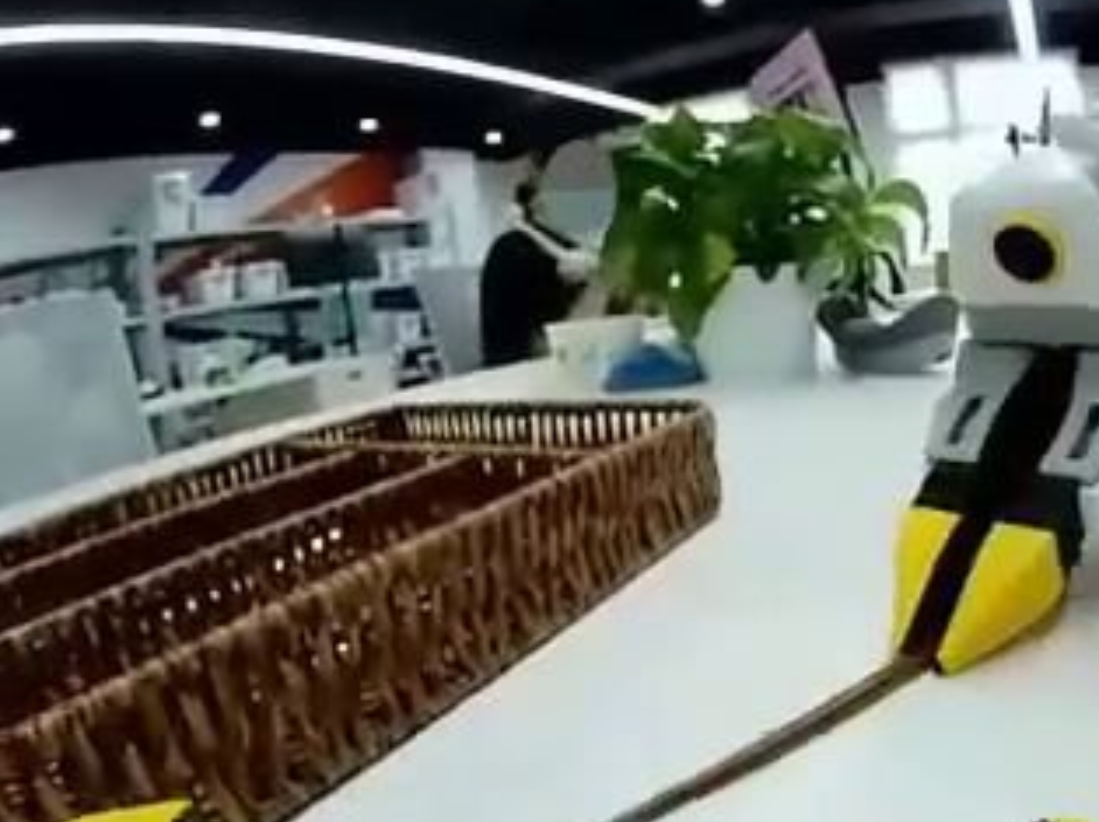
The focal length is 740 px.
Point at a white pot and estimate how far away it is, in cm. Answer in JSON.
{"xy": [761, 330], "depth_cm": 76.1}
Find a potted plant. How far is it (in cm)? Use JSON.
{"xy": [761, 215], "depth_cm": 70.3}
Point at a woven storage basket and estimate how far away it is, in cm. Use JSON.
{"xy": [222, 634], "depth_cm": 14.4}
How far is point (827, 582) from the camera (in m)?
0.259
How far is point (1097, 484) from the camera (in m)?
0.189
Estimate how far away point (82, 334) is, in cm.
80.7
